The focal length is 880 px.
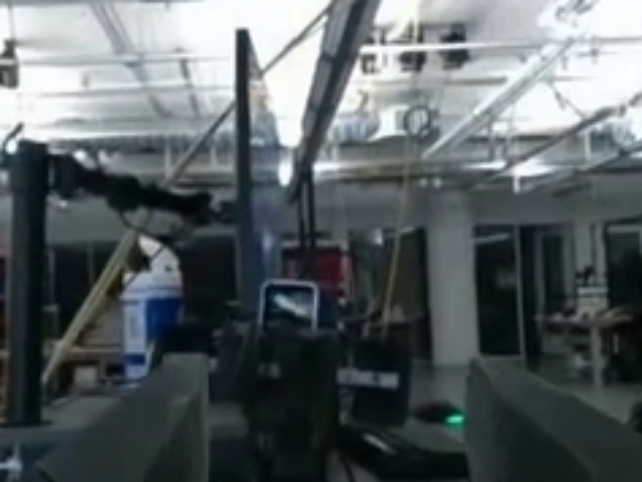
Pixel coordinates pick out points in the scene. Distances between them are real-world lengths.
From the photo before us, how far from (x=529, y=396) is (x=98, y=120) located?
5.28 meters

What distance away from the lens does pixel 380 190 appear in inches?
191.90

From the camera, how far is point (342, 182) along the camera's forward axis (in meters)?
4.83

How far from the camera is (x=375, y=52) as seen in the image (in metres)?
4.76

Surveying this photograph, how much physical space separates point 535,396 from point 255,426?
669mm

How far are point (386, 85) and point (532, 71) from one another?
2.565 feet

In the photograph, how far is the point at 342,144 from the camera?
4851 millimetres

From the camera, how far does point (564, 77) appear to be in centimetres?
490.7

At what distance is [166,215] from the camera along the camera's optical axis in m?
1.62

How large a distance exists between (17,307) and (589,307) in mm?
4037

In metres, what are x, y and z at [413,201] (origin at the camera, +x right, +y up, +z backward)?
(0.481, 0.210, -4.754)

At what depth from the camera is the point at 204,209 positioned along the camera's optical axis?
1651 millimetres

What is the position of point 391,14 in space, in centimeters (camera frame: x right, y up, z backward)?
(35.2, 116.7, -456.3)

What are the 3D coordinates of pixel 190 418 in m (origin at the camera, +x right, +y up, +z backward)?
(-0.013, -0.018, -0.088)

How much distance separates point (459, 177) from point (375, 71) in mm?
757

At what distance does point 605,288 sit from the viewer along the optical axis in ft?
15.82

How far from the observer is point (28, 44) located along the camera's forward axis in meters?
4.58
